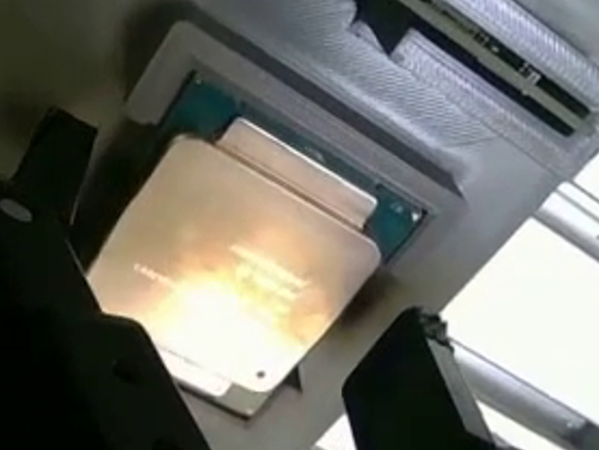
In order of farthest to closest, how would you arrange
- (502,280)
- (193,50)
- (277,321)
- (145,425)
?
(502,280) → (277,321) → (193,50) → (145,425)

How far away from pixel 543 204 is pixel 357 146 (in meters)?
0.048

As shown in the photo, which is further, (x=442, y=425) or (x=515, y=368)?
(x=515, y=368)

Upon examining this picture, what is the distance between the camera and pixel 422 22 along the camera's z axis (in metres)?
0.119

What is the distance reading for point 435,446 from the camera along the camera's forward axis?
0.424 ft

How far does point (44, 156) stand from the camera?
0.131 metres

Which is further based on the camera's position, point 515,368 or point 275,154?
point 515,368

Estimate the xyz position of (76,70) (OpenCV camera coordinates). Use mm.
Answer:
(-37, -25, 140)

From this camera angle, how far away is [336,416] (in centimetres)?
18.1

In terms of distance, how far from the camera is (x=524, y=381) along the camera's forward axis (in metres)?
0.190

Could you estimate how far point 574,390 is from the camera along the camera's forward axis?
0.633 feet

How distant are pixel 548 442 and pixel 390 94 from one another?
9.8 centimetres

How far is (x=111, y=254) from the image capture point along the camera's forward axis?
0.460 feet

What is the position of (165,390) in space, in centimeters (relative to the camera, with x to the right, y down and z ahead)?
(-1.4, 1.7, 8.6)

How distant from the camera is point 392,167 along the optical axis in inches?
5.66

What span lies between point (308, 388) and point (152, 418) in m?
0.096

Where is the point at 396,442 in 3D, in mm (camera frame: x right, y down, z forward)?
(15, 35, 137)

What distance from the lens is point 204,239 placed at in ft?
0.461

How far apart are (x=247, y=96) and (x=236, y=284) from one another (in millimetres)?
32

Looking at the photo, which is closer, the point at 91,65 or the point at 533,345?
the point at 91,65

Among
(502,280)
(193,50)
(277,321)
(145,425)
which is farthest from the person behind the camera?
(502,280)

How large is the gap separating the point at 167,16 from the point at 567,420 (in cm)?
12.8

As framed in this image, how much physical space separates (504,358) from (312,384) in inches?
1.70
